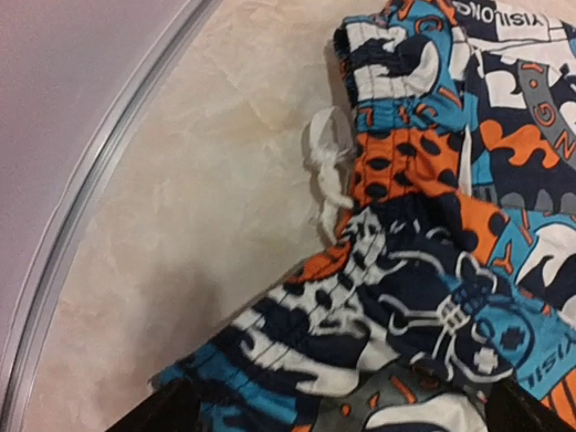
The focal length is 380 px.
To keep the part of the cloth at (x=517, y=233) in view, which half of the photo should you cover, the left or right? left
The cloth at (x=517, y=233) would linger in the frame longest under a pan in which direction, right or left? right
